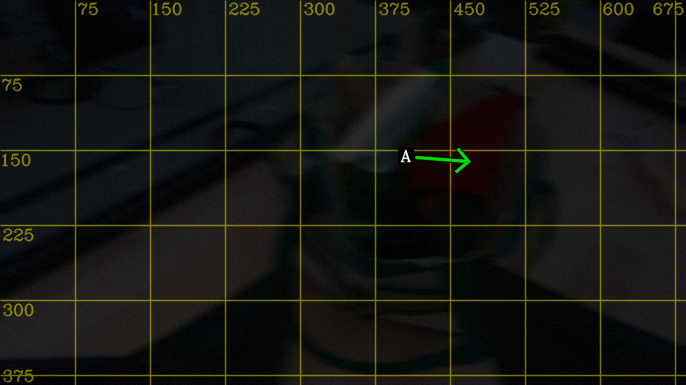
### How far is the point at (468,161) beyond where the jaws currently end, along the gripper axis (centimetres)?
13.1 cm

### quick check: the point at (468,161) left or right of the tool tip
right

